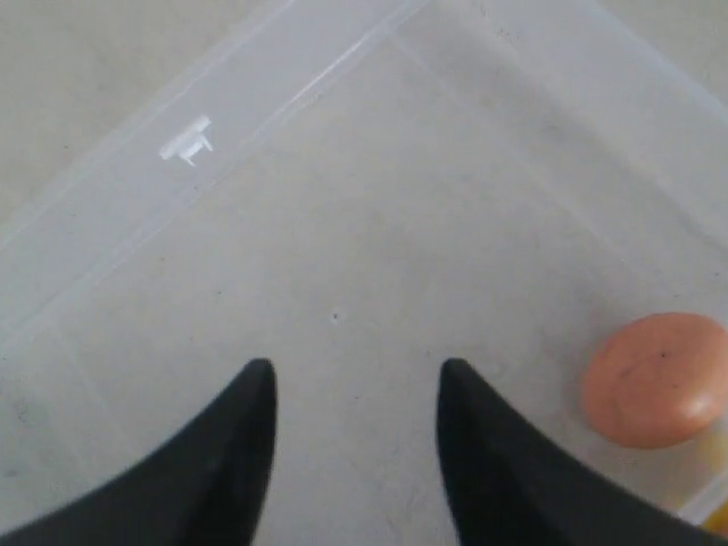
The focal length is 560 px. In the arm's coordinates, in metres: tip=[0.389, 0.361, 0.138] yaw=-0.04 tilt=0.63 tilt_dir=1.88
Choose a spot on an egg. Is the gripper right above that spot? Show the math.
Egg: pixel (659, 379)
Where the gripper would land: (427, 390)
Error right in the picture: about 0.083 m
Error up in the picture: about 0.005 m
Picture right, in the arm's axes = (cos(yaw), sin(yaw)) = (cos(-0.04), sin(-0.04)) = (0.999, -0.040)
Picture up, in the arm's axes = (-sin(yaw), cos(yaw)) = (0.040, 0.999)
Move = error right * picture right + error up * picture up = 0.083 * (0.999, -0.040) + 0.005 * (0.040, 0.999) = (0.083, 0.002) m
Target = tip + move = (0.389, 0.361) + (0.083, 0.002) = (0.472, 0.363) m
Distance to move = sqrt(0.083^2 + 0.002^2) = 0.083 m
Lined up (within 0.02 m)? 0.083 >= 0.02, so no
